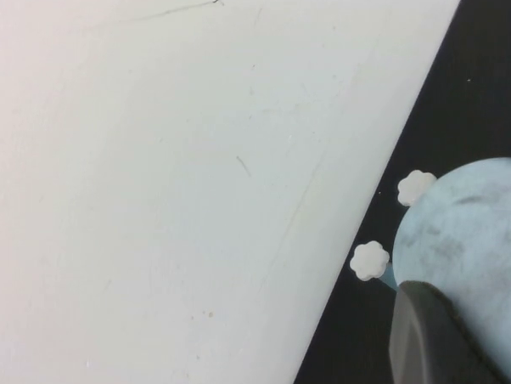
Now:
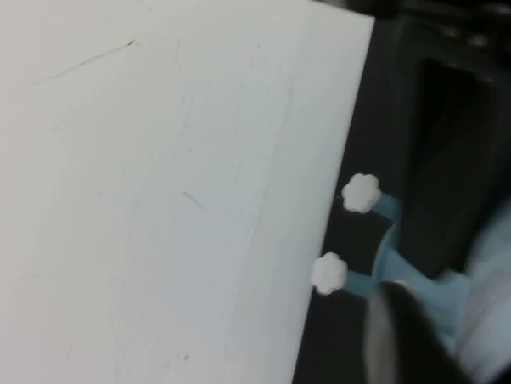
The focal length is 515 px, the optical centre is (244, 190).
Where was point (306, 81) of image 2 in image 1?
[372, 72]
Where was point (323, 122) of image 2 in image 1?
[381, 116]
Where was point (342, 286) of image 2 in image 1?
[380, 276]
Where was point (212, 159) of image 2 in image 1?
[270, 130]
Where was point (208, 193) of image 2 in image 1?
[259, 162]
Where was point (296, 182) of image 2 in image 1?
[344, 169]
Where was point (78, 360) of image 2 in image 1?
[114, 296]
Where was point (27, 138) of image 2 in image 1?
[106, 75]
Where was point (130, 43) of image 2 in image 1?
[215, 1]
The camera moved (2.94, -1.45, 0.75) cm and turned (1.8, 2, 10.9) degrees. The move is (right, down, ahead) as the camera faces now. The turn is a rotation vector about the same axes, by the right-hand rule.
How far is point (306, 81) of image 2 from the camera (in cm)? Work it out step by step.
Match in image 1: (372, 72)
Lens distortion: small
With the camera's turn undone = (372, 72) rotated by (-1.8, -2, -10.9) degrees = (330, 70)
Parallax in x = 330 - 306 = 24 px
Pixels from centre = 330 - 244 = 86 px
Depth = (focal length * move right - pixels from centre * move ahead) / parallax = (515 * 2.94 - 86 * 0.75) / 24 = (1514.1 - 64.5) / 24 = 1449.6 / 24 = 60.4 cm
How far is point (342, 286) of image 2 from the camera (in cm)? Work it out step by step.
Match in image 1: (380, 276)
Lens distortion: small
With the camera's turn undone = (380, 276) rotated by (-1.8, -2, -10.9) degrees = (377, 266)
Parallax in x = 377 - 342 = 35 px
Pixels from centre = 377 - 244 = 133 px
Depth = (focal length * move right - pixels from centre * move ahead) / parallax = (515 * 2.94 - 133 * 0.75) / 35 = (1514.1 - 99.75) / 35 = 1414.35 / 35 = 40.4 cm
